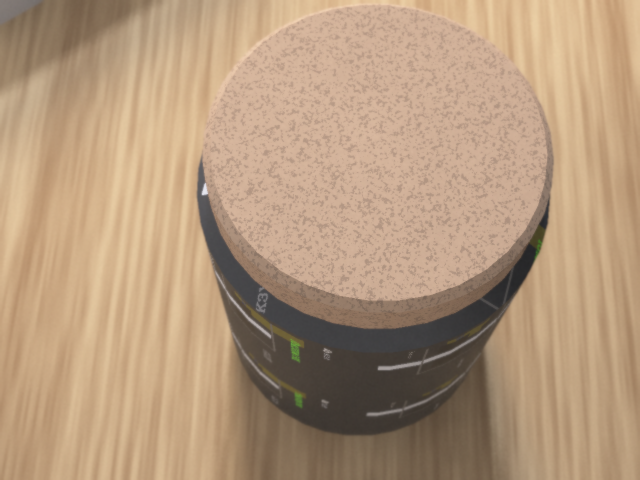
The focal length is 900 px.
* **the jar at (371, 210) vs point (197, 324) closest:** the jar at (371, 210)
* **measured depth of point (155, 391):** 12 inches
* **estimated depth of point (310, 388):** 10 inches
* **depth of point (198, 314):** 13 inches
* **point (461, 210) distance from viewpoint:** 8 inches
